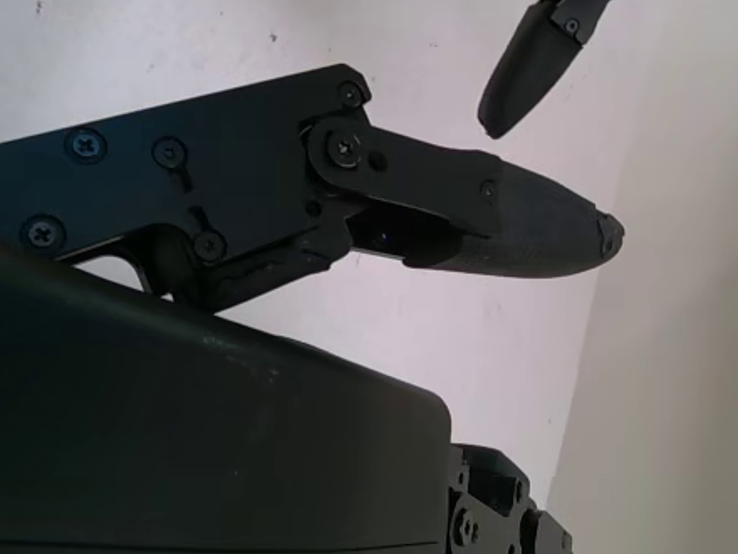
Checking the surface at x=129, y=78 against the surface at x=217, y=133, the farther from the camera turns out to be the surface at x=129, y=78.
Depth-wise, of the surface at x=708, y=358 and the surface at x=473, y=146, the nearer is the surface at x=473, y=146.
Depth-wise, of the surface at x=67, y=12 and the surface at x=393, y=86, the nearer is the surface at x=67, y=12.
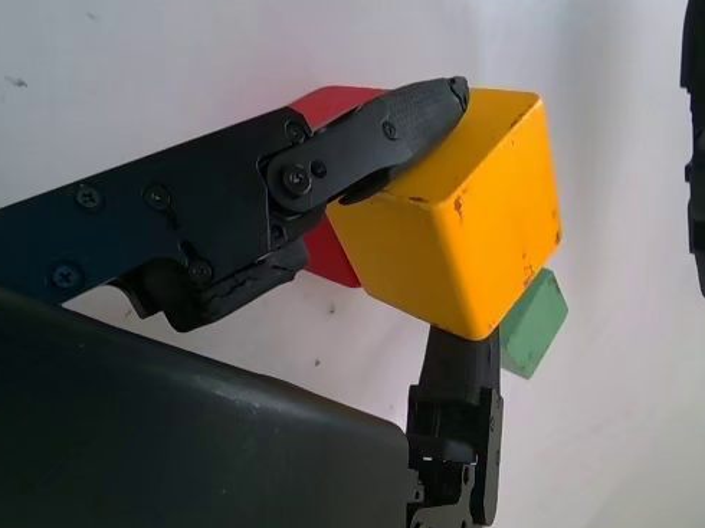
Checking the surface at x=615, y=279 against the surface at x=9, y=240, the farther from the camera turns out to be the surface at x=615, y=279.
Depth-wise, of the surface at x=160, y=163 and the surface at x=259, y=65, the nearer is the surface at x=160, y=163.
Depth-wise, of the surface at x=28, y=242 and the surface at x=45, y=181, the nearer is the surface at x=28, y=242.
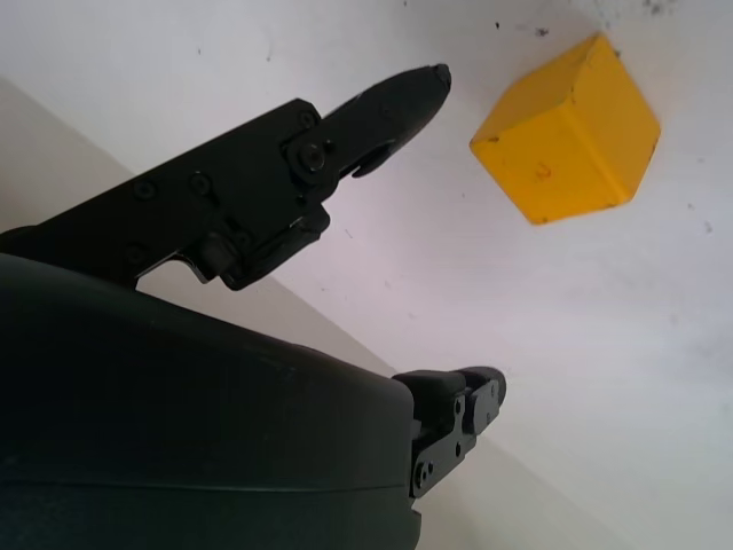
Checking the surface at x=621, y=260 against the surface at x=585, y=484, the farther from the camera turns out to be the surface at x=585, y=484.
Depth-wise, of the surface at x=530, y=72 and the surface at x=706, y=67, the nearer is the surface at x=706, y=67.
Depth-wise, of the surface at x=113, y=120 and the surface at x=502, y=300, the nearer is the surface at x=502, y=300.
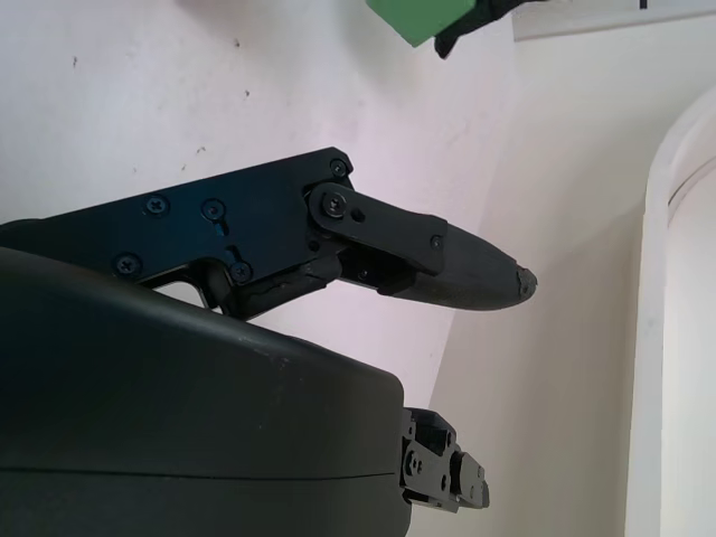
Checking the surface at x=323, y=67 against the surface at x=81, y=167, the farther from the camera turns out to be the surface at x=323, y=67.
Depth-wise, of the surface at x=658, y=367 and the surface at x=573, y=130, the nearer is the surface at x=658, y=367.
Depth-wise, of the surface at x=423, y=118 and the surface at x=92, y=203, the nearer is the surface at x=92, y=203.
